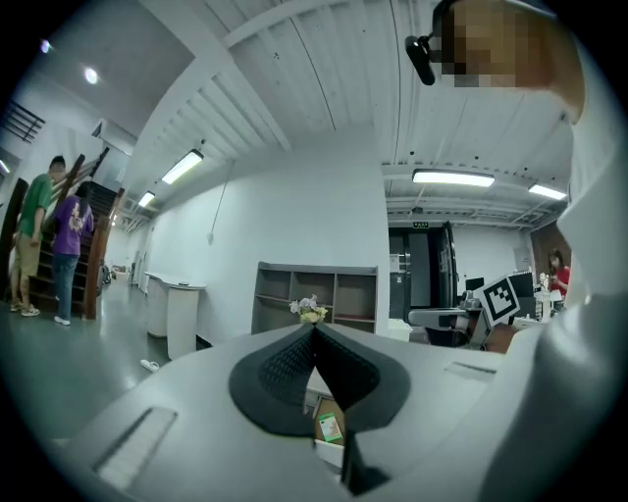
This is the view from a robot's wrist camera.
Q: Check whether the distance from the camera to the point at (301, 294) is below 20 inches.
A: nope
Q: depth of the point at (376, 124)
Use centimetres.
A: The point at (376, 124) is at a depth of 125.3 centimetres.
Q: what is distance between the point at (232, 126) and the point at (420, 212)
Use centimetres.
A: The 3D distance between the point at (232, 126) and the point at (420, 212) comes to 309.9 centimetres.
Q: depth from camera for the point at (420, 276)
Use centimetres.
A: The point at (420, 276) is at a depth of 300.7 centimetres.
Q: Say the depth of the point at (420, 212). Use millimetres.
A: From the viewpoint of this photo, the point at (420, 212) is 2201 millimetres away.
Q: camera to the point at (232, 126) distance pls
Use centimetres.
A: The estimated depth of the point at (232, 126) from the camera is 136.8 centimetres.
